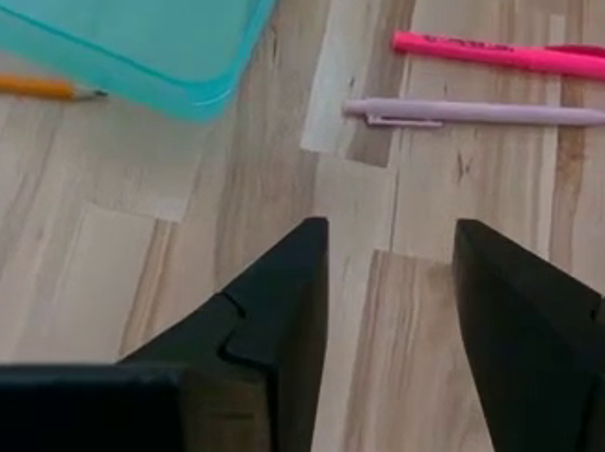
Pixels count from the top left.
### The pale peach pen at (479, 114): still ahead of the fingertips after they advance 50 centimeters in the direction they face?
No.

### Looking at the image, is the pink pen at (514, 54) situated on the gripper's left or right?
Right.

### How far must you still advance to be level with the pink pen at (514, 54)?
Approximately 22.0 centimeters.

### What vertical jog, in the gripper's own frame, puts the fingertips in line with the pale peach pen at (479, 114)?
Down: 3.6 centimeters.

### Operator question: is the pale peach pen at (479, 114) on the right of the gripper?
Yes.

